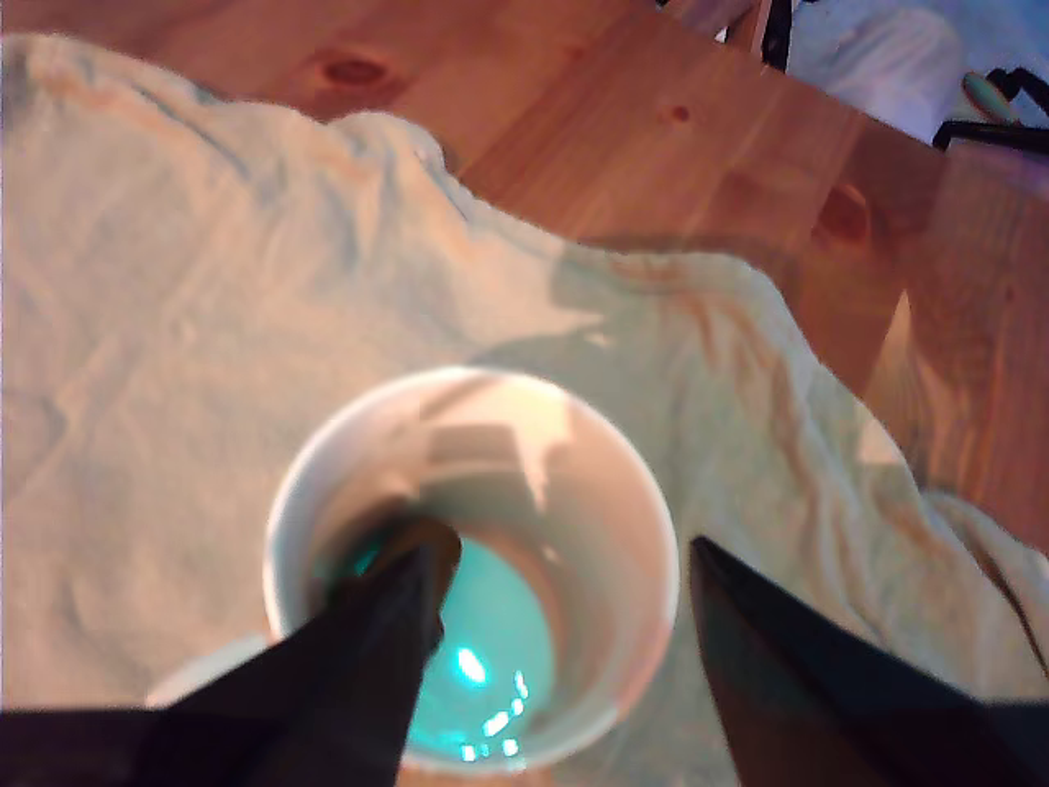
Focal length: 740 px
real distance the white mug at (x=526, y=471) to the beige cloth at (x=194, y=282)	5.6 inches
